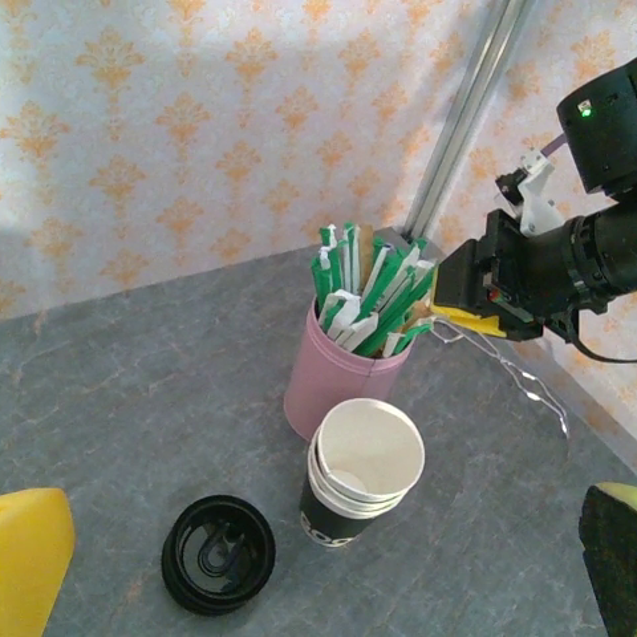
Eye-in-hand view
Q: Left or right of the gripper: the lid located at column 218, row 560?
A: Left
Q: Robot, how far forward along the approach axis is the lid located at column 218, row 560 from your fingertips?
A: 23.5 centimeters
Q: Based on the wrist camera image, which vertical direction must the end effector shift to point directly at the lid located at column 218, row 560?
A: Down
